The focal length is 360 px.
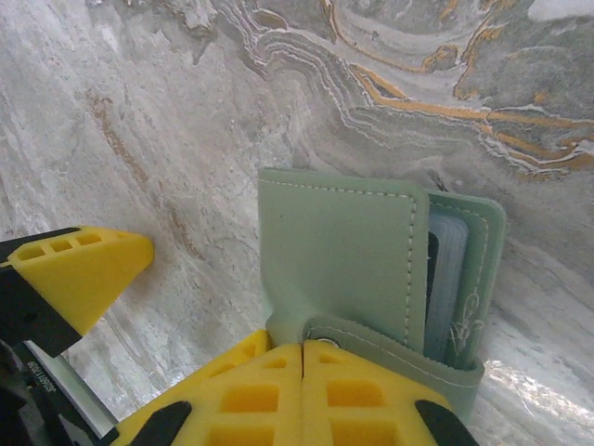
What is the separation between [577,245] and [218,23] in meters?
0.14

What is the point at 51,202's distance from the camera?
0.26 metres

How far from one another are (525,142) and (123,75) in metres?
0.19

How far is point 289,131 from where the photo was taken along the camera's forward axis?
13.5 cm

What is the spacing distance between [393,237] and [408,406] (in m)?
0.04

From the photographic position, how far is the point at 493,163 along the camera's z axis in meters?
0.10

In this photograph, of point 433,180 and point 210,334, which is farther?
point 210,334

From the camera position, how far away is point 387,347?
3.47 inches

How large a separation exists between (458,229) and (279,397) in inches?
2.25

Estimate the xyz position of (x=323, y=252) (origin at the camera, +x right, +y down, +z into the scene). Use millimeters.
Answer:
(7, 8, 104)

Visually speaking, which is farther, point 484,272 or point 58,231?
point 58,231

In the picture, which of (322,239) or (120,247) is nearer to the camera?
(322,239)

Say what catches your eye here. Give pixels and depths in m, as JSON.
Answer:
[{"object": "card holder", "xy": [343, 252], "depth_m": 0.098}]

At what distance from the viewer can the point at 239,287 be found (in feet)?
0.54

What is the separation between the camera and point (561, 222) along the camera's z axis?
0.09 meters

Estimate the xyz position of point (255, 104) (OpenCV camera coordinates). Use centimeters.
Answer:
(-1.7, -4.7, 14.2)

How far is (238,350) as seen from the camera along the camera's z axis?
13.3 centimetres

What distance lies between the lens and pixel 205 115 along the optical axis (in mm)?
159
